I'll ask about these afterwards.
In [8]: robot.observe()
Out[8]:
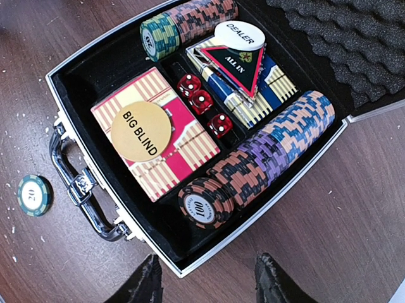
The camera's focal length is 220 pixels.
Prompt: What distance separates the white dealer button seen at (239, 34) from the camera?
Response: Approx. 17.4 cm.

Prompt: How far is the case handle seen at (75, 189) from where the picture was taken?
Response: Approx. 14.6 cm.

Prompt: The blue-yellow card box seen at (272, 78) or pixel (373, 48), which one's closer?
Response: Pixel (373, 48).

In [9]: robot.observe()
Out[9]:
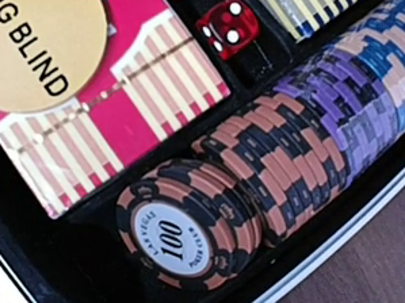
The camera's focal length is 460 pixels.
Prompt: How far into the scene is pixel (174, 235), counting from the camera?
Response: Approx. 13.1 cm.

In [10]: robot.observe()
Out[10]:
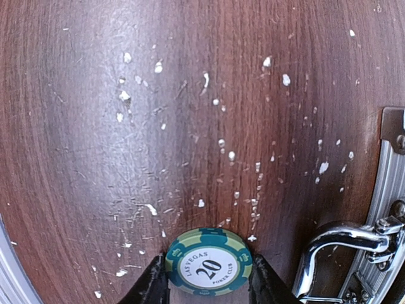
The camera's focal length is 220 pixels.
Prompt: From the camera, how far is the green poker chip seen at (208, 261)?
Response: Approx. 8.6 cm.

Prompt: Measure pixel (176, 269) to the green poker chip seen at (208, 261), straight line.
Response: Approx. 1.5 cm.

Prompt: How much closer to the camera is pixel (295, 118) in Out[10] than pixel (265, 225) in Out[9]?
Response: 4.6 cm.

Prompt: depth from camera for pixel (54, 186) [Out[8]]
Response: Approx. 16.4 cm.

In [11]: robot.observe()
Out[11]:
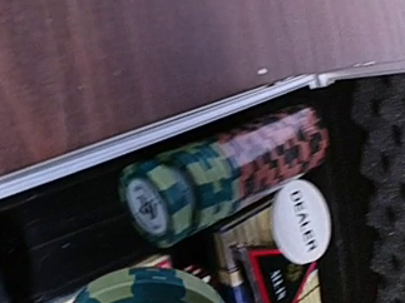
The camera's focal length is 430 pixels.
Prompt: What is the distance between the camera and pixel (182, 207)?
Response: Approx. 17.2 cm.

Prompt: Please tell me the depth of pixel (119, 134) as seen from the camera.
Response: Approx. 20.1 cm.

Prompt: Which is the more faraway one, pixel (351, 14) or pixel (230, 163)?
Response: Pixel (351, 14).

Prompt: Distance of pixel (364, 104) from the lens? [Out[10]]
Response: Approx. 7.6 cm.

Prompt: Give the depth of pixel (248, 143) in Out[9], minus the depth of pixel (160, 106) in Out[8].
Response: -4.2 cm.

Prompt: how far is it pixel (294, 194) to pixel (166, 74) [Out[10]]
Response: Approx. 7.1 cm.

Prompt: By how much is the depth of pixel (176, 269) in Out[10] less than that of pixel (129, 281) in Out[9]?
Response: 5.1 cm.

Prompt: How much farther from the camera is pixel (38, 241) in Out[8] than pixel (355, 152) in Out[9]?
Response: 2.4 cm.

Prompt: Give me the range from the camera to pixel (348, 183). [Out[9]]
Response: Approx. 13.4 cm.

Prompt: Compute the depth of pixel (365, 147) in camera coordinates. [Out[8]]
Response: Approx. 21.8 cm.

